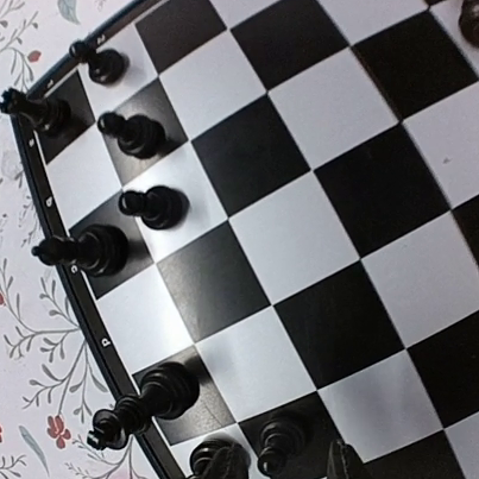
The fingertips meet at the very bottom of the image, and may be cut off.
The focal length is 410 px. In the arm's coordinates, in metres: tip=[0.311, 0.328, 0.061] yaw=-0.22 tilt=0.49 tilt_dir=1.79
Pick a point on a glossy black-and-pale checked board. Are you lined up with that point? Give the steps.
Glossy black-and-pale checked board: at (339, 284)
Where the gripper would land: (306, 412)
Offset right in the picture ≈ 0.011 m
Offset up in the picture ≈ 0.043 m
Picture right, in the arm's axes = (cos(yaw), sin(yaw)) = (cos(-0.22), sin(-0.22)) = (0.976, -0.218)
Picture up, in the arm's axes = (-sin(yaw), cos(yaw)) = (0.218, 0.976)
Move = offset right × picture right + offset up × picture up = 0.011 × (0.976, -0.218) + 0.043 × (0.218, 0.976) = (0.020, 0.040) m
Target = tip + move = (0.311, 0.328) + (0.020, 0.040) = (0.331, 0.368) m
Distance to move = √(0.020² + 0.040²) = 0.045 m
Lined up (within 0.02 m)? 0.045 ≥ 0.02, so no
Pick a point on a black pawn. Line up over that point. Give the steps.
Black pawn: at (108, 64)
Where the gripper would land: (306, 412)
Offset right in the picture ≈ -0.073 m
Offset up in the picture ≈ 0.128 m
Picture right, in the arm's axes = (cos(yaw), sin(yaw)) = (cos(-0.22), sin(-0.22)) = (0.976, -0.218)
Picture up, in the arm's axes = (-sin(yaw), cos(yaw)) = (0.218, 0.976)
Move = offset right × picture right + offset up × picture up = -0.073 × (0.976, -0.218) + 0.128 × (0.218, 0.976) = (-0.043, 0.141) m
Target = tip + move = (0.311, 0.328) + (-0.043, 0.141) = (0.268, 0.469) m
Distance to move = √((-0.043)² + 0.141²) = 0.147 m
Lined up before moving (within 0.02 m)? 0.147 ≥ 0.02, so no
